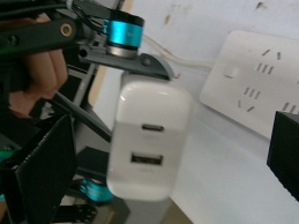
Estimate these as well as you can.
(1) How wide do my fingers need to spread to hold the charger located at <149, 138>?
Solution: 2.6cm
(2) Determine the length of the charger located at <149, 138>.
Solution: 4.7cm
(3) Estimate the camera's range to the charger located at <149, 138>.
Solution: 9.2cm
